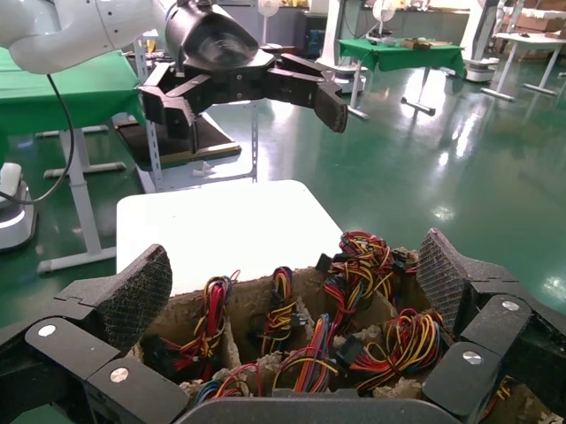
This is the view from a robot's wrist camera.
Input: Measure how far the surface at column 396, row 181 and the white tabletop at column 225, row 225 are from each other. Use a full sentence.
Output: The vector from the surface at column 396, row 181 to the white tabletop at column 225, row 225 has a length of 2.06 m.
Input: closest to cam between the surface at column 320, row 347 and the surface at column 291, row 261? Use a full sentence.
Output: Between the surface at column 320, row 347 and the surface at column 291, row 261, the one that comes first in depth is the surface at column 320, row 347.
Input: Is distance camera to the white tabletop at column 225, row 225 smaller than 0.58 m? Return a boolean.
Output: false
